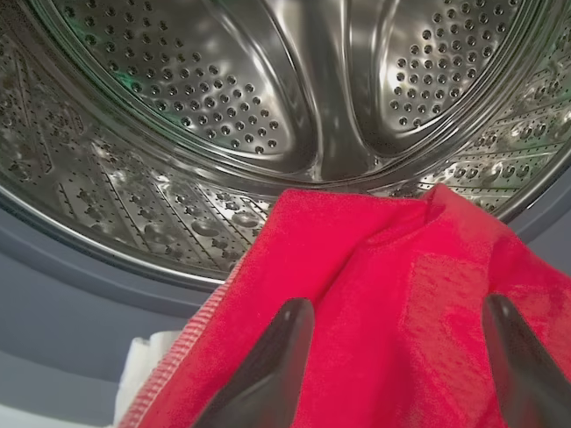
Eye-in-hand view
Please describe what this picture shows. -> The picture shows a gripper's two dark fingers at a piece of red fabric in front of the open, perforated metal drum of a laundry machine, with some white material at the lower left.
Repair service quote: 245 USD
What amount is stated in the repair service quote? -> 245 USD
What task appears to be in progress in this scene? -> A gripper appears to be loading fabric into a laundry machine or unloading it.
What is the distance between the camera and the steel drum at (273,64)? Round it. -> Close to 45 centimeters.
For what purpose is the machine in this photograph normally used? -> It is normally used for doing laundry.
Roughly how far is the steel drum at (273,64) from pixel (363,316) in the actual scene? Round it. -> Around 35 centimeters.
